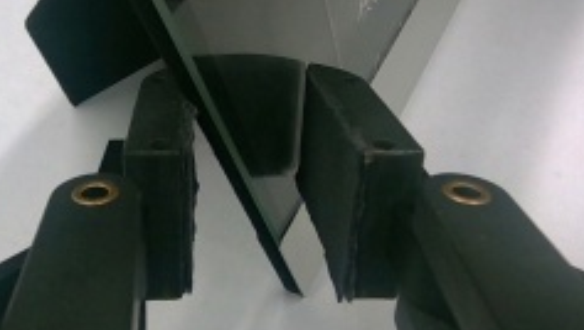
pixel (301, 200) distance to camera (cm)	11.8
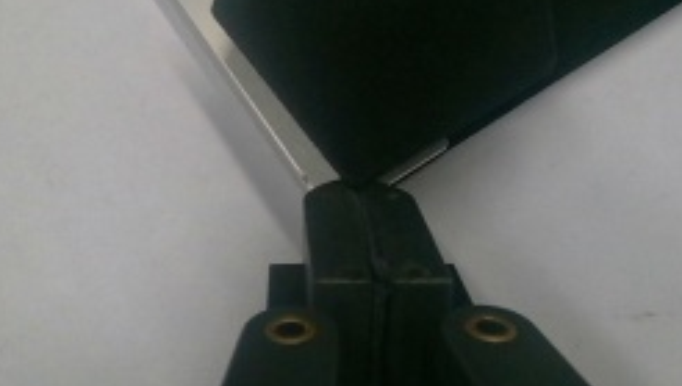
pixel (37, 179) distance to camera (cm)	11.8
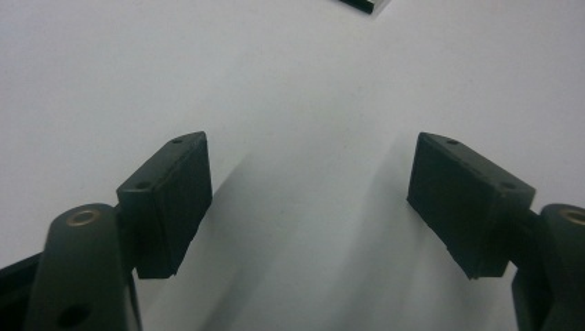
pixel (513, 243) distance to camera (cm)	6.6
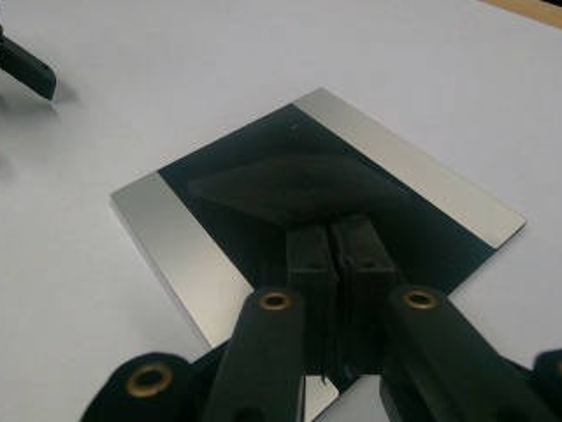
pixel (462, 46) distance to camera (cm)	30.5
